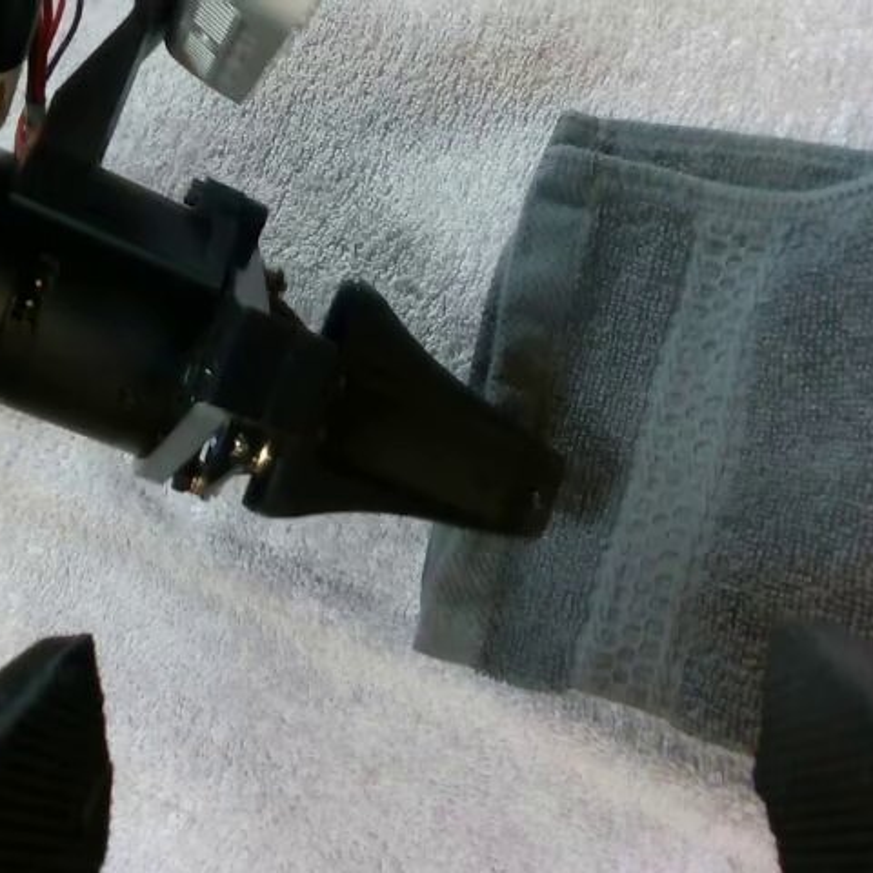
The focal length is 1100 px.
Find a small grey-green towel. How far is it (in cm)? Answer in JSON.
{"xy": [706, 322], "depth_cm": 30.6}
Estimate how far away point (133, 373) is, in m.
0.23
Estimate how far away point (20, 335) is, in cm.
21.8
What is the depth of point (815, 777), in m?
0.10
